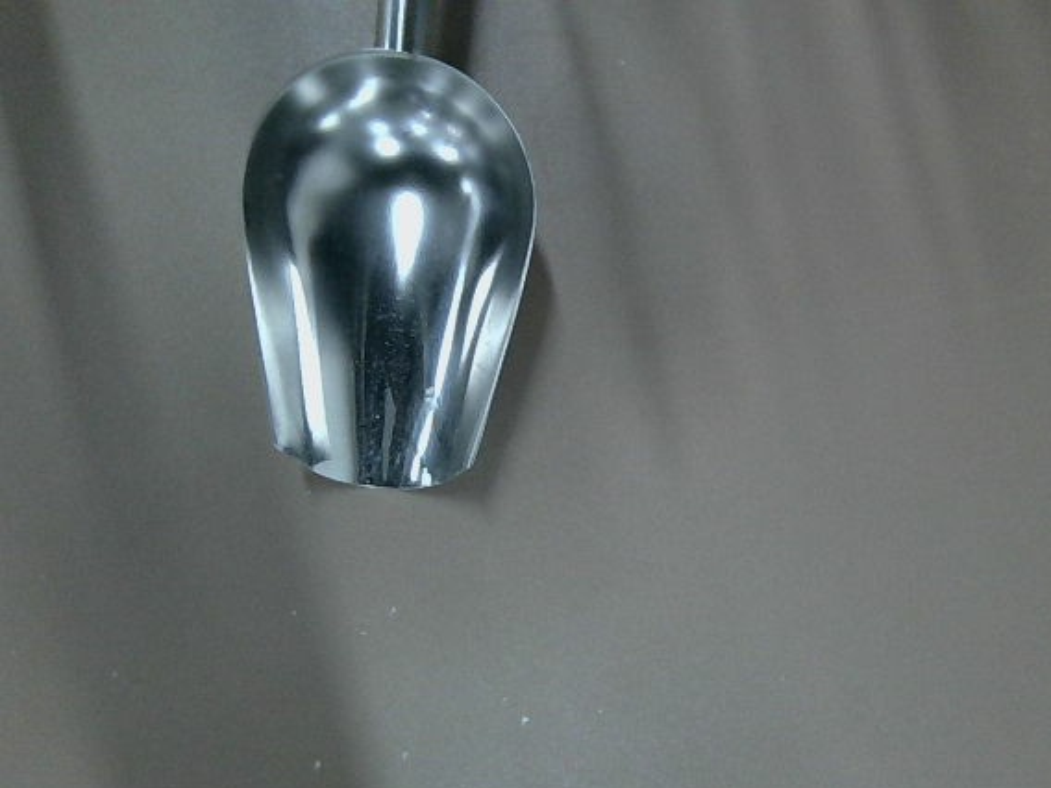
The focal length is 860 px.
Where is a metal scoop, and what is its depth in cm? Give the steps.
Pixel: (387, 295)
Endpoints: (247, 245), (531, 245)
Size in the image = 531 - 247 = 284 px
Physical size ~ 9.3 cm
Depth = focal length * physical size / size in the image = 860 * 9.3 / 284 = 28.2 cm
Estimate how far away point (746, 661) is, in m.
0.334
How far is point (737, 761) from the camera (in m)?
0.333
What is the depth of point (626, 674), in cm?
32.9
